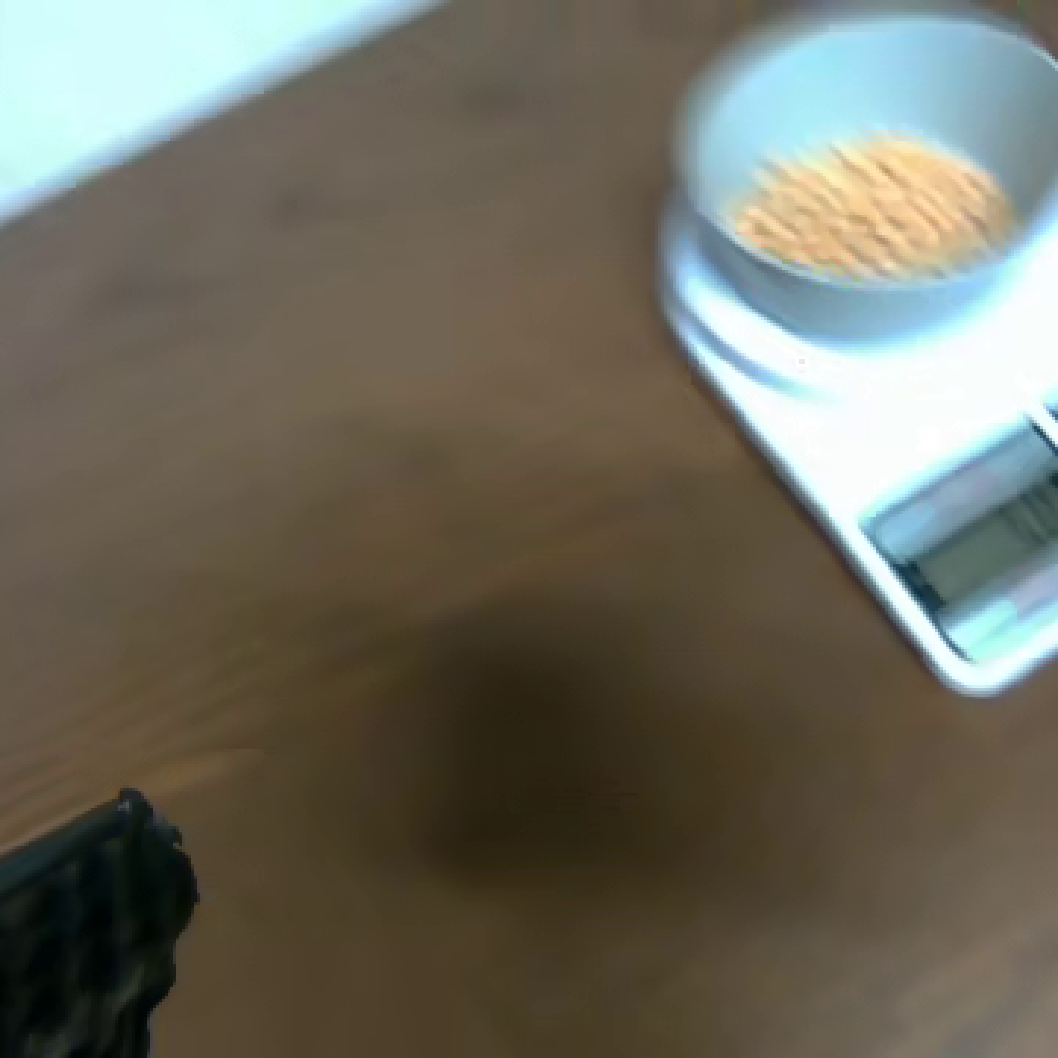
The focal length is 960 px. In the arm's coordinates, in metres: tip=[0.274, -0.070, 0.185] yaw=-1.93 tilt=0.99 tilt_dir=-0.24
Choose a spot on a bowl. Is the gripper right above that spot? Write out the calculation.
Bowl: at (938, 74)
Going straight down, the gripper lands at: (766, 1003)
Gap right in the image ≈ 0.077 m
Gap up in the image ≈ 0.278 m
Image right, in the arm's axes = (cos(yaw), sin(yaw)) = (cos(-1.93), sin(-1.93)) = (-0.352, -0.936)
Image up, in the arm's axes = (-sin(yaw), cos(yaw)) = (0.936, -0.352)
Move = gap right * image right + gap up * image up = 0.077 * (-0.352, -0.936) + 0.278 * (0.936, -0.352) = (0.233, -0.170) m
New position = tip + move = (0.274, -0.070) + (0.233, -0.170) = (0.507, -0.240) m
Distance to move = sqrt(0.233^2 + (-0.170)^2) = 0.288 m
Lined up (within 0.02 m)? 0.288 >= 0.02, so no
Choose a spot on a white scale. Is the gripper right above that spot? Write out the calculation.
White scale: at (1030, 454)
Going straight down, the gripper lands at: (766, 1003)
Gap right in the image ≈ 0.092 m
Gap up in the image ≈ 0.155 m
Image right, in the arm's axes = (cos(yaw), sin(yaw)) = (cos(-1.93), sin(-1.93)) = (-0.352, -0.936)
Image up, in the arm's axes = (-sin(yaw), cos(yaw)) = (0.936, -0.352)
Move = gap right * image right + gap up * image up = 0.092 * (-0.352, -0.936) + 0.155 * (0.936, -0.352) = (0.113, -0.141) m
New position = tip + move = (0.274, -0.070) + (0.113, -0.141) = (0.387, -0.211) m
Distance to move = sqrt(0.113^2 + (-0.141)^2) = 0.181 m
Lined up (within 0.02 m)? 0.181 >= 0.02, so no
